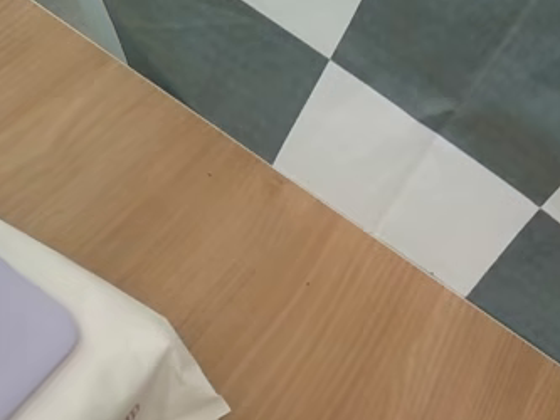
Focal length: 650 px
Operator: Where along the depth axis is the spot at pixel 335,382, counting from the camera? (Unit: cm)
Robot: 35.9 centimetres
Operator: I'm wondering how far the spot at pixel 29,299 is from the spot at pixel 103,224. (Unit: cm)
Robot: 12.2 centimetres
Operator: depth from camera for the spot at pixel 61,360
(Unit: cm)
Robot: 25.2 centimetres
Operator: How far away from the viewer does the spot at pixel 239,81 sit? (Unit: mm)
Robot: 430 millimetres
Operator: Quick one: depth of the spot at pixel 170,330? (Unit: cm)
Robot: 28.3 centimetres
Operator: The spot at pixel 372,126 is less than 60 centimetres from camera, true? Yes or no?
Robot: Yes
